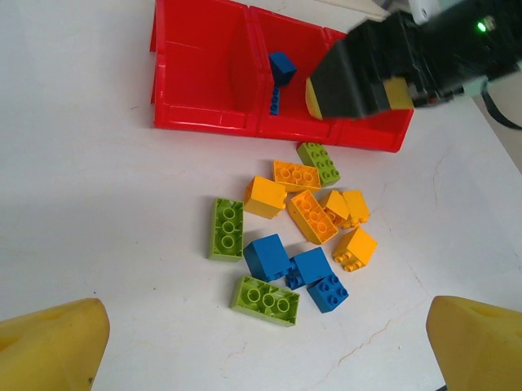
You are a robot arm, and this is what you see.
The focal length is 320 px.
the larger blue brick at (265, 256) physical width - 0.042 metres
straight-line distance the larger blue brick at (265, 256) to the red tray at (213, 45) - 0.319 metres
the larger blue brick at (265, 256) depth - 0.322 metres
